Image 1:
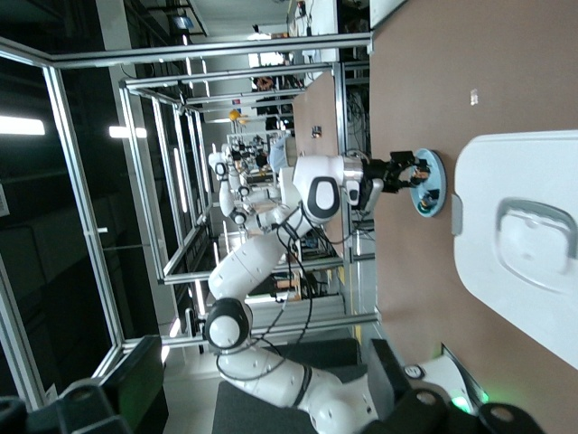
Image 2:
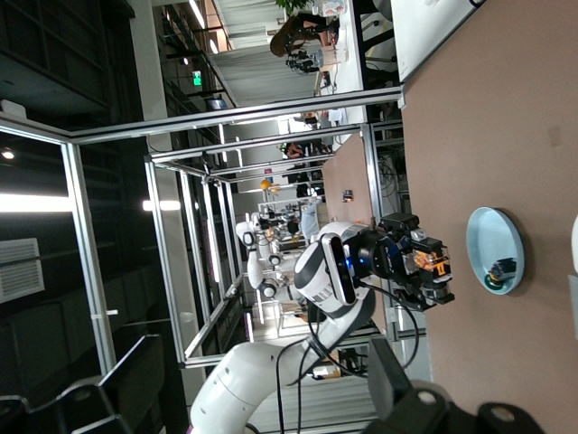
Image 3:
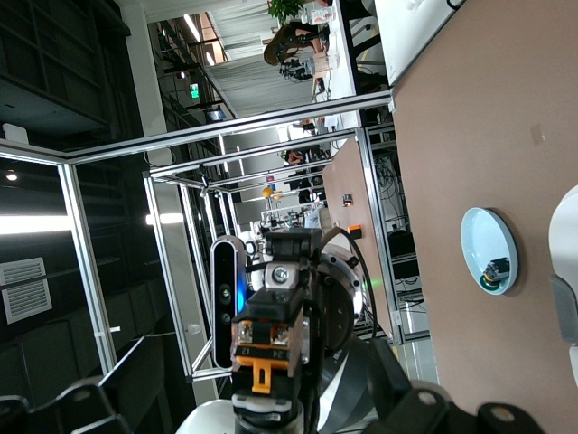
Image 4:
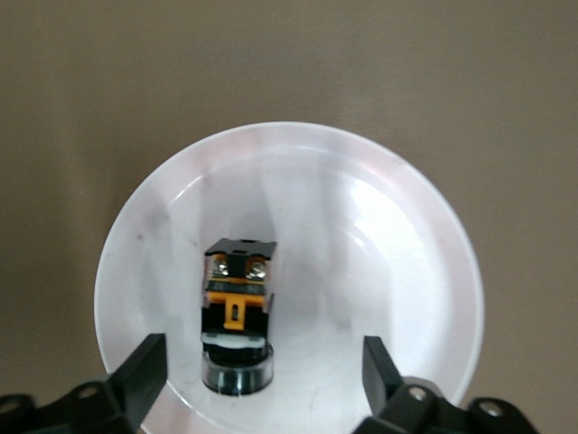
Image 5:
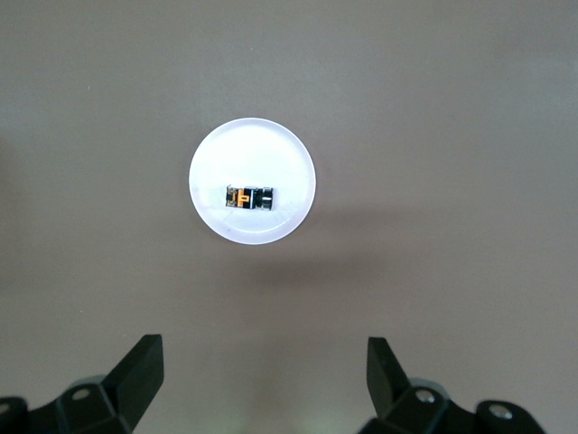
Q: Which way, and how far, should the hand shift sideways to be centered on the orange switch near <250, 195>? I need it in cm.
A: left by 4.6
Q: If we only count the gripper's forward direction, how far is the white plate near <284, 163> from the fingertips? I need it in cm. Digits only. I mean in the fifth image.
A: 37.2
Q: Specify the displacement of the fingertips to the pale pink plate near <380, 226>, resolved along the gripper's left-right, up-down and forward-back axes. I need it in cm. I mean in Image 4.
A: right by 5.6; up by 5.4; forward by 1.7
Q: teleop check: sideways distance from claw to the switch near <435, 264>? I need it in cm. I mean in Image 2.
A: right by 21.4
